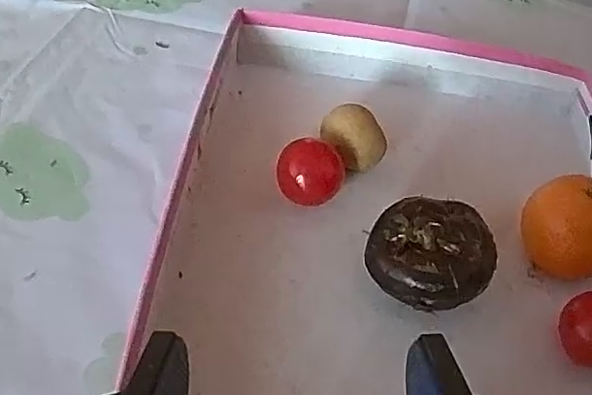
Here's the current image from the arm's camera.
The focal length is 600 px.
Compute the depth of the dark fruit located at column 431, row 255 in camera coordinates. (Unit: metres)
Close to 0.193 metres.

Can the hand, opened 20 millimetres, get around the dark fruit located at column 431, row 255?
Nope

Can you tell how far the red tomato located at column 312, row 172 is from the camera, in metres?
It's about 0.219 metres away.

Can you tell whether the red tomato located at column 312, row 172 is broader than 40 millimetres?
Nope

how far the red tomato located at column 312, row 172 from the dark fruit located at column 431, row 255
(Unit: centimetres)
approx 5.5 centimetres

